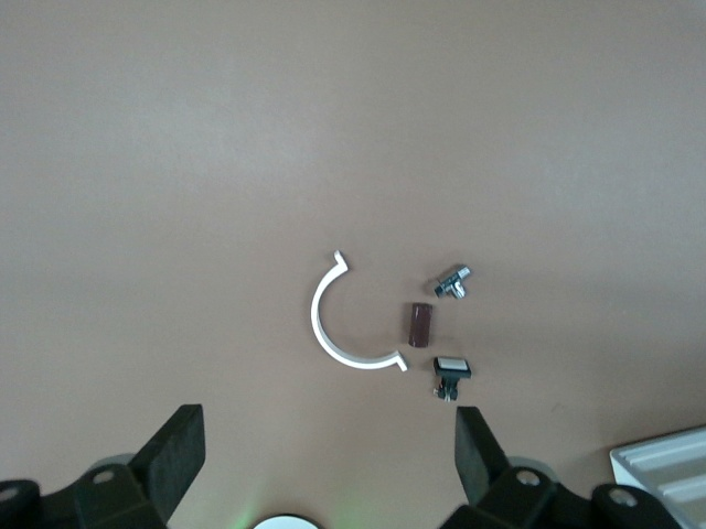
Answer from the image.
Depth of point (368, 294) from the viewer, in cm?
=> That's 63.0 centimeters.
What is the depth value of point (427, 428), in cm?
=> Point (427, 428) sits about 66.5 centimeters away.
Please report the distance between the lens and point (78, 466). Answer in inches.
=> 27.0 inches from the camera.
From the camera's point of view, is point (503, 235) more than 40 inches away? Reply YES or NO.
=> NO
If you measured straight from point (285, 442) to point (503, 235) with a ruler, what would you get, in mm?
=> My estimate is 461 millimeters.
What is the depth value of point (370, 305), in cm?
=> Somewhere near 63.3 centimeters.
